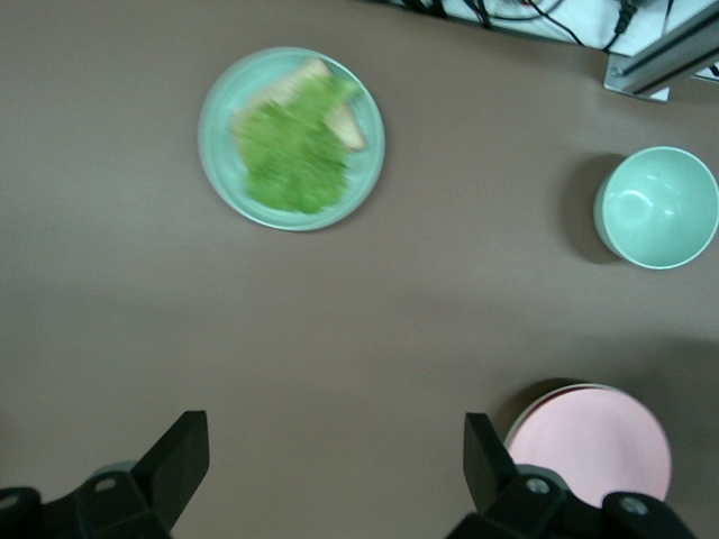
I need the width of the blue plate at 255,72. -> About 0.211 metres.
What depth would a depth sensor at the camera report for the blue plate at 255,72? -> About 0.478 metres.
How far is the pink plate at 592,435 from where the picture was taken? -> About 0.521 metres.
